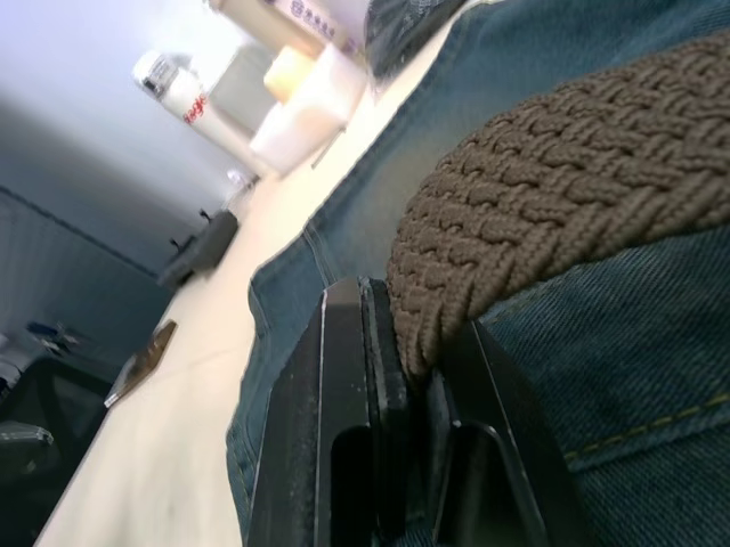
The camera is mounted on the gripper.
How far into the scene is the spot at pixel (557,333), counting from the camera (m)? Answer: 0.117 meters, roughly.
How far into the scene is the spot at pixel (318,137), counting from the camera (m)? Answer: 0.533 meters, roughly.
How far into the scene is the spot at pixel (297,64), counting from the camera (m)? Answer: 0.508 meters, roughly.
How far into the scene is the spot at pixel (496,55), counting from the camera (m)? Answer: 0.271 meters, roughly.
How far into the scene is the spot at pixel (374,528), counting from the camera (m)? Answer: 0.060 meters, roughly.
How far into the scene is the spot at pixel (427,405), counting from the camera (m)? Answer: 0.062 meters, roughly.
